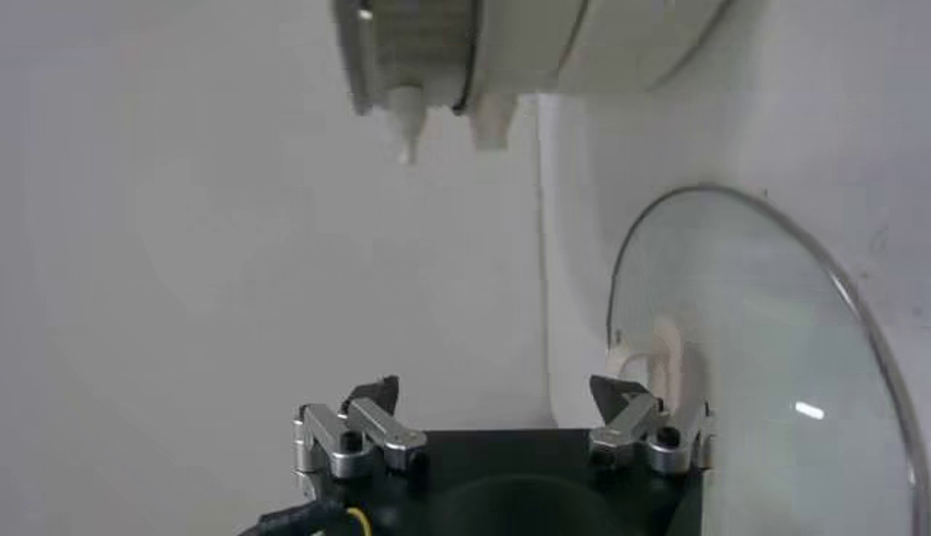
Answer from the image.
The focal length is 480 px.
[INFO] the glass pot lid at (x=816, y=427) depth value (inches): 9.6
